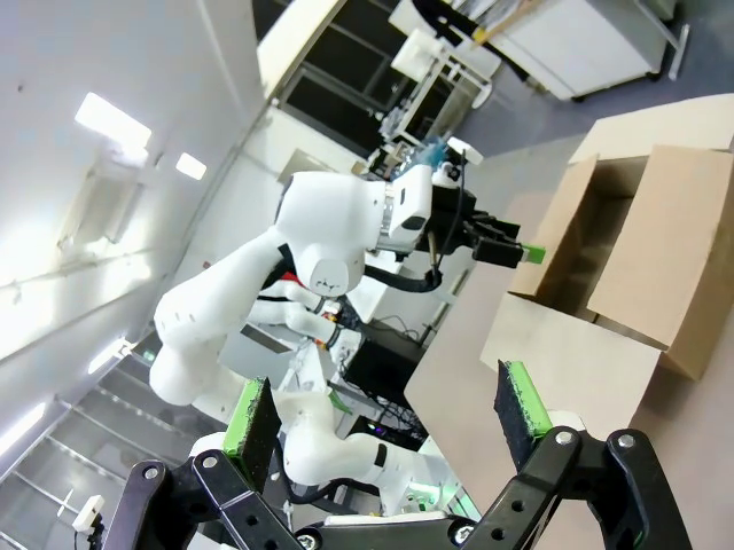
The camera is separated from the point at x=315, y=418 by 87 centimeters.
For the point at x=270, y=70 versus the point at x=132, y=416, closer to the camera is the point at x=132, y=416.
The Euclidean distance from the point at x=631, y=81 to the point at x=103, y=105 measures 328 centimeters.
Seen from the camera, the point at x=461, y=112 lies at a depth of 472 centimeters.
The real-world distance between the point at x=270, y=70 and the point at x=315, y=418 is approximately 493 centimeters.
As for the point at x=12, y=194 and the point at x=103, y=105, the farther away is the point at x=103, y=105.
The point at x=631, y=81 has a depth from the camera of 202 centimeters.
